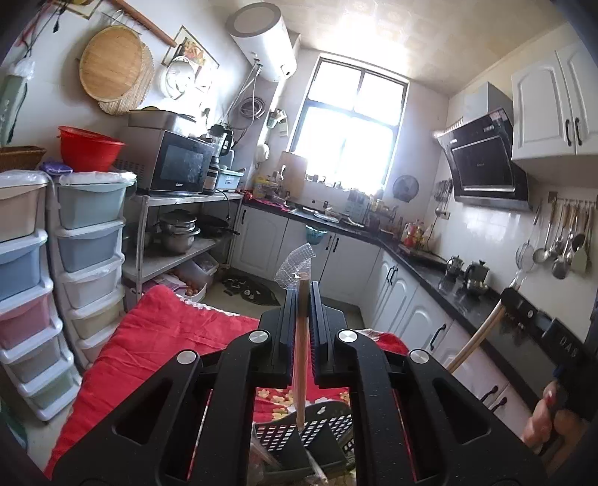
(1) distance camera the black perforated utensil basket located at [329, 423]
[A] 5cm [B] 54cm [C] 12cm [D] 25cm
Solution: D
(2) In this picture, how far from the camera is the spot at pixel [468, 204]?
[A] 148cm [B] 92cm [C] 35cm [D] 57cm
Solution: A
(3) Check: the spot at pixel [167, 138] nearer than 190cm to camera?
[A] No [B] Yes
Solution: B
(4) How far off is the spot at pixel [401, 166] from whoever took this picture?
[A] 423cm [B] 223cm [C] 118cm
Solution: B
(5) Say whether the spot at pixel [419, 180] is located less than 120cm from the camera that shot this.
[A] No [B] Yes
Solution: A
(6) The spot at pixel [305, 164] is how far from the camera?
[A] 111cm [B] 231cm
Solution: B
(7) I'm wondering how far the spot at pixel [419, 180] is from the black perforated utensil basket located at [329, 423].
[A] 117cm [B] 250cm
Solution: B
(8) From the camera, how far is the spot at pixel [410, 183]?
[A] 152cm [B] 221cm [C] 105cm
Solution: B
